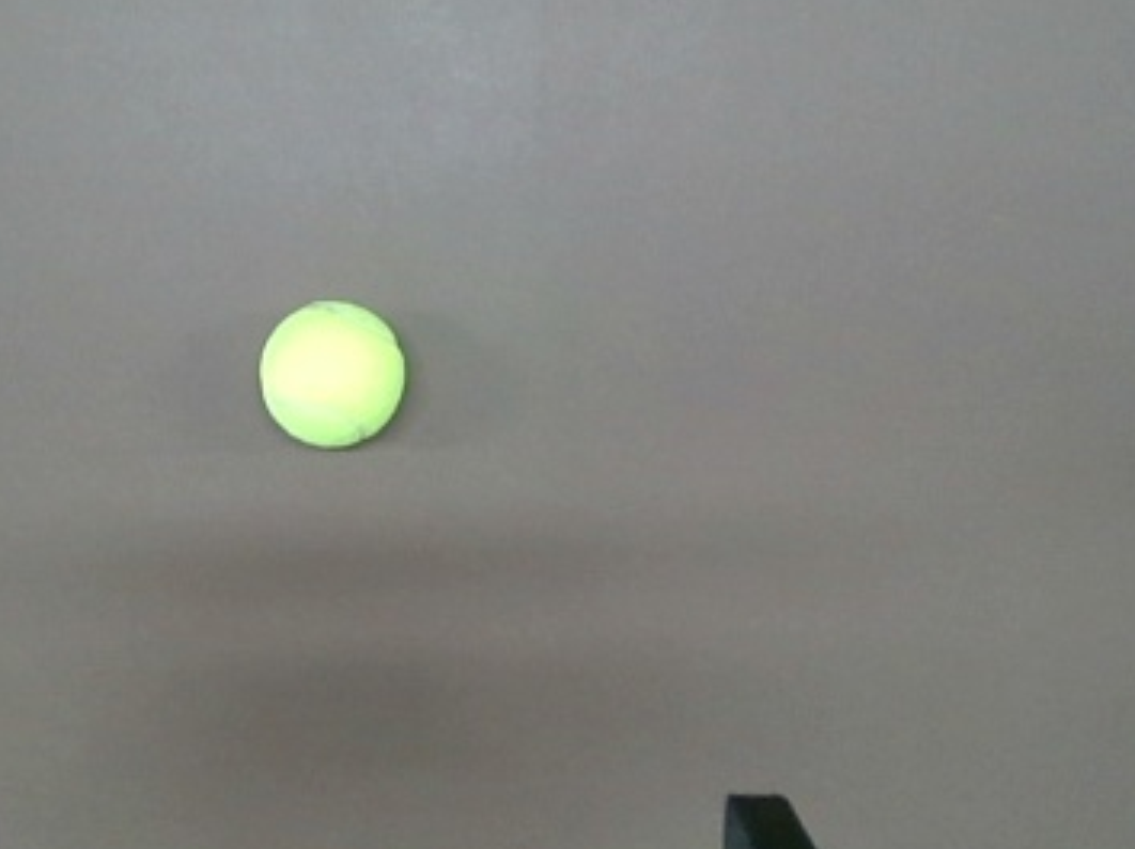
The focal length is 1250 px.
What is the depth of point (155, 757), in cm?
61.7
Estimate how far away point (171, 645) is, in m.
0.61
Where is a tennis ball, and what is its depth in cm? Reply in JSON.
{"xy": [335, 373], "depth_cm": 55.2}
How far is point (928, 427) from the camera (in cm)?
60.3
